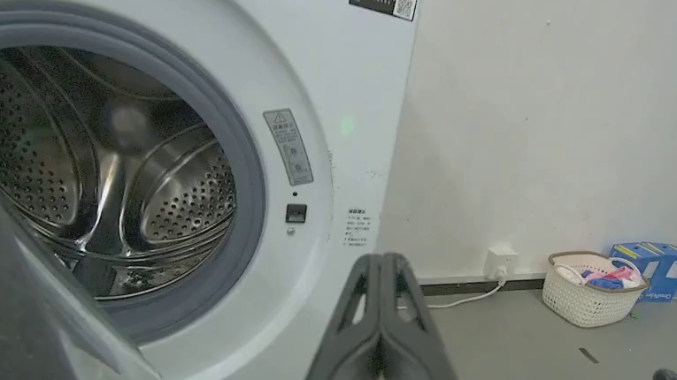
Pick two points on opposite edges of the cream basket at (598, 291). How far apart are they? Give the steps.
Physical size ≈ 27.4 cm
Edges: (545, 279), (635, 301)
Size in the image = √((635 - 545)² + (301 - 279)²) = 93 px
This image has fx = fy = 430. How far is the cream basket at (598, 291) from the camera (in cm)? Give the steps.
Depth = focal length · physical size / size in the image = 430 · 27.4 / 93 = 126.7 cm
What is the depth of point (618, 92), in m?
1.22
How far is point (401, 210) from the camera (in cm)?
115.3
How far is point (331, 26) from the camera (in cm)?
38.9
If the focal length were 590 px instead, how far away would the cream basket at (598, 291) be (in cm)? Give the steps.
Depth = focal length · physical size / size in the image = 590 · 27.4 / 93 = 173.8 cm
